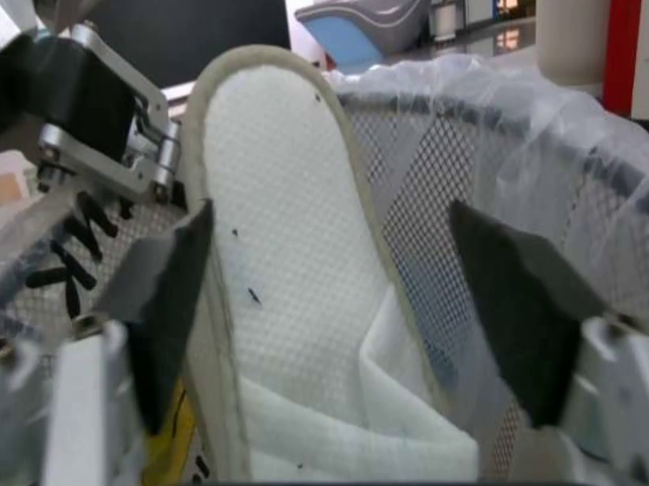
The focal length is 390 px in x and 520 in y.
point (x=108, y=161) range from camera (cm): 16
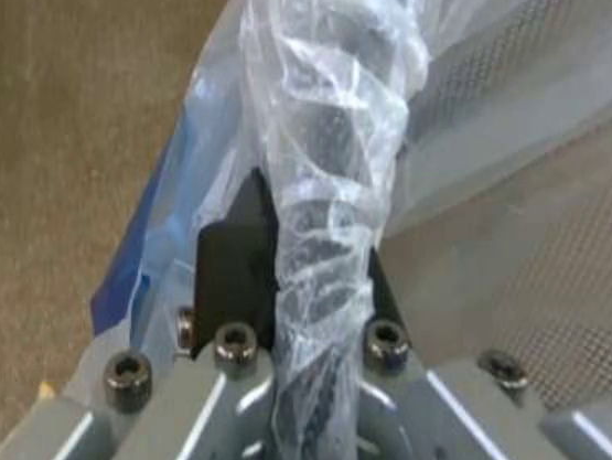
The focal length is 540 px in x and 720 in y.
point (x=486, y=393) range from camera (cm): 9
